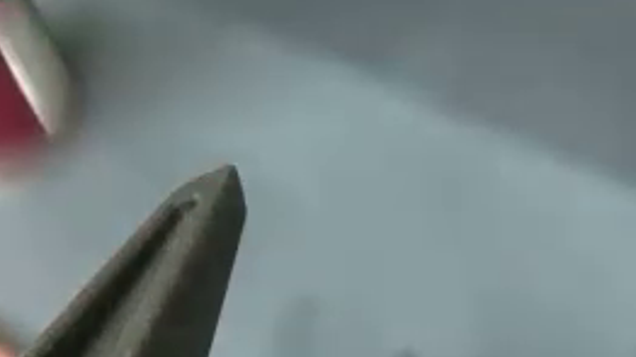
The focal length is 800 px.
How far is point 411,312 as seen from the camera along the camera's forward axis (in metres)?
0.227

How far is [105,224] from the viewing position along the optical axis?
0.853 feet

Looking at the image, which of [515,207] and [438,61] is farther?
[438,61]

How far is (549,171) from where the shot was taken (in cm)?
25.4

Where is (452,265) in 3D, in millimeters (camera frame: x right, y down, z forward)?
(41, 26, 236)

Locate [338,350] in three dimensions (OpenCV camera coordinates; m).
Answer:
(0.007, 0.048, 0.222)

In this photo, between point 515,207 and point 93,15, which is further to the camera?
point 93,15

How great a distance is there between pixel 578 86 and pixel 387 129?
7.2 centimetres

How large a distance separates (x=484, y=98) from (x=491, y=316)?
3.53 inches

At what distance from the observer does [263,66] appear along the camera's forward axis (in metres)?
0.300

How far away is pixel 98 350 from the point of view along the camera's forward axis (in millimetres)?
93

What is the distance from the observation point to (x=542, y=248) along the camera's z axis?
235 millimetres

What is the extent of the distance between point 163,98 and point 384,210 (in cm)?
9.2

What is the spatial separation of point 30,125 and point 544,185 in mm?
166

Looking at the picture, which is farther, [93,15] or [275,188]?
[93,15]

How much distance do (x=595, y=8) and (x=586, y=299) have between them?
0.136 meters

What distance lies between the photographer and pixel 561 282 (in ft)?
0.744

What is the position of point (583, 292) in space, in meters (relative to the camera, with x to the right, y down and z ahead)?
(0.078, 0.034, 0.223)

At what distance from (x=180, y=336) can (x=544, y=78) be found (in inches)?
8.41

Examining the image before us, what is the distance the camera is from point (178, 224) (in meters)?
0.111

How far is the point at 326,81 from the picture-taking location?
29.2 cm
